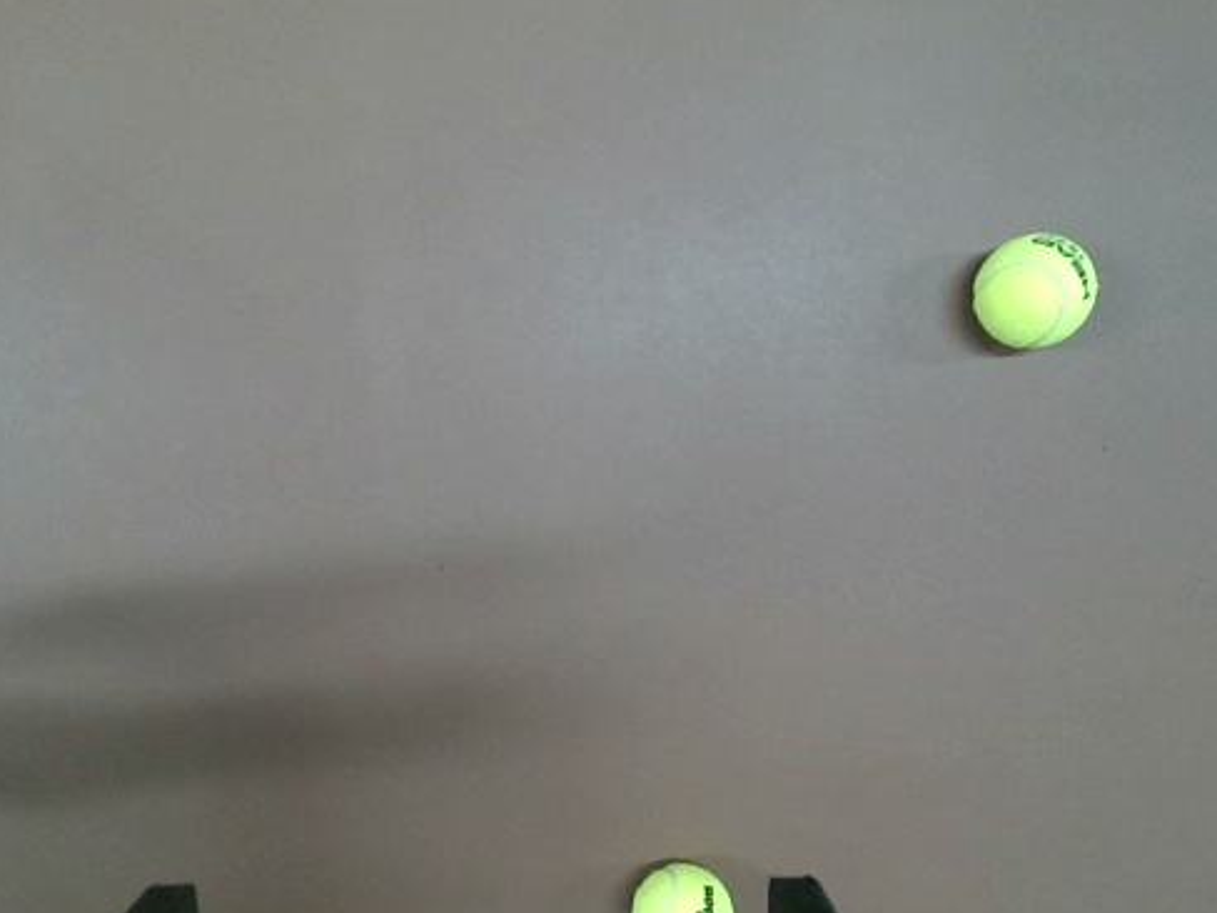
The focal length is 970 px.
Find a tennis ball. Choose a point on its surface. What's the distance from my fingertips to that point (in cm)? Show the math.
Where the fingertips would meet: at (485, 894), depth: about 16.4 cm
Tennis ball: at (1033, 290), depth: about 55.6 cm
Forward = object depth - fingertip depth = 55.6 - 16.4 = 39.2 cm
Right of the fingertips: about 29.2 cm
Down from the fingertips: about -20.6 cm
Straight-line distance = sqrt(forward^2 + right^2 + down^2) = sqrt(39.2^2 + 29.2^2 + (-20.6)^2) = 53.0 cm
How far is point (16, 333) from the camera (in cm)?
63.5
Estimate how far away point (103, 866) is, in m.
0.691
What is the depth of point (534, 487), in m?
0.640
